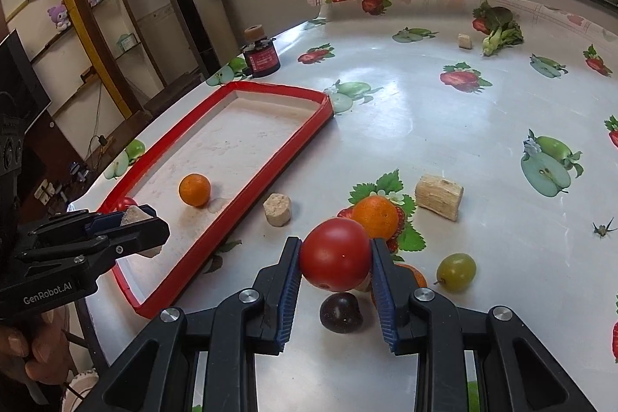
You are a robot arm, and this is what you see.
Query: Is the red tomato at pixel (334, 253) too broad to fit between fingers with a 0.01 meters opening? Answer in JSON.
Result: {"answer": true}
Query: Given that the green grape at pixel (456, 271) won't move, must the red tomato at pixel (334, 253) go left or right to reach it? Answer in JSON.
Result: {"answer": "right"}
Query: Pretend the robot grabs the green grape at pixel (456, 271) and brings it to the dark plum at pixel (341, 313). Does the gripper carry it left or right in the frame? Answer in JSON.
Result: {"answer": "left"}
